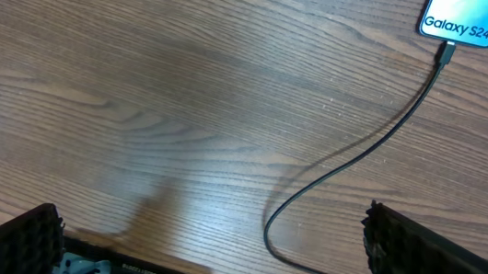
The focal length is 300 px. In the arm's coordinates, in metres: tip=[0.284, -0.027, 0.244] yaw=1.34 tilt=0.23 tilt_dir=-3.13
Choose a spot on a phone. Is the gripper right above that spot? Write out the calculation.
Phone: at (460, 14)
Spot straight below the gripper: (217, 95)
Gap right in the picture ~ 0.242 m
Gap up in the picture ~ 0.088 m
Picture right, in the arm's axes = (cos(yaw), sin(yaw)) = (cos(1.34), sin(1.34)) = (0.229, 0.973)
Picture up, in the arm's axes = (-sin(yaw), cos(yaw)) = (-0.973, 0.229)
Move = gap right * picture right + gap up * picture up = 0.242 * (0.229, 0.973) + 0.088 * (-0.973, 0.229) = (-0.030, 0.256) m
New position = tip + move = (0.284, -0.027) + (-0.030, 0.256) = (0.254, 0.229) m
Length of the move = sqrt((-0.030)**2 + 0.256**2) = 0.258 m
Lined up (within 0.02 m)? 0.258 >= 0.02, so no
